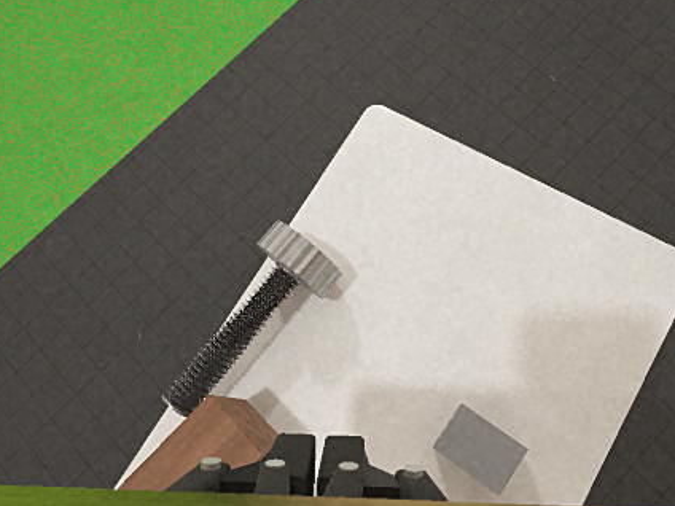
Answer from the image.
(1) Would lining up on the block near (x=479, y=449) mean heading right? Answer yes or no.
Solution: Yes
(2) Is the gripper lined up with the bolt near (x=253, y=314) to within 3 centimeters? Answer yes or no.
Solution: No
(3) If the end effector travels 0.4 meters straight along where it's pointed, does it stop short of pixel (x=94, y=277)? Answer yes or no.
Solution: No
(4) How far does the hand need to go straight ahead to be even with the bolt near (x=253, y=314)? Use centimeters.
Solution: 14.0 centimeters
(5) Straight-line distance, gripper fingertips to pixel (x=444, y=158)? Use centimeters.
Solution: 23.6 centimeters
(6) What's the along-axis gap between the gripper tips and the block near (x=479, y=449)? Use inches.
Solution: 4.7 inches
